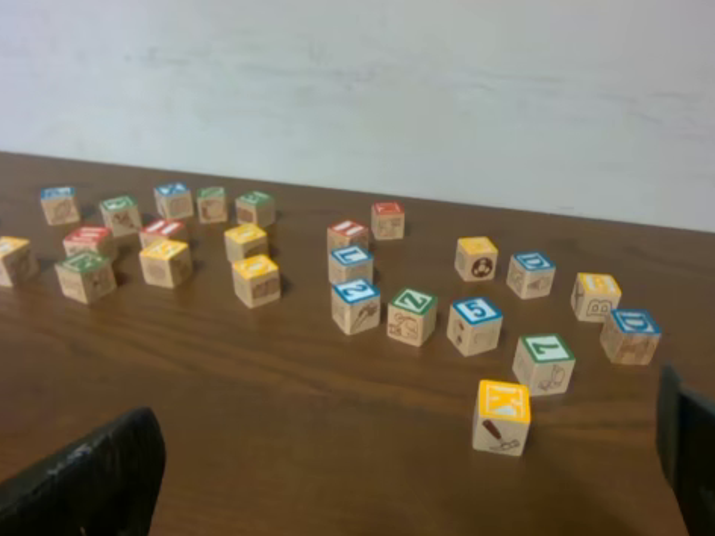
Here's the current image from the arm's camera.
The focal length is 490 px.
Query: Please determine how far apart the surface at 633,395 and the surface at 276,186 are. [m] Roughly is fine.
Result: 0.48 m.
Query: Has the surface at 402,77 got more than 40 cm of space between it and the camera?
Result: Yes.
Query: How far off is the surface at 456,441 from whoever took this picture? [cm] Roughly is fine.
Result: 30 cm.
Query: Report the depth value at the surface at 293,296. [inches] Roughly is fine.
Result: 17 in.
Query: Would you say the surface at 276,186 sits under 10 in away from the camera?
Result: No.
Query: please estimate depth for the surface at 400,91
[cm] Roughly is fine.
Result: 56 cm.
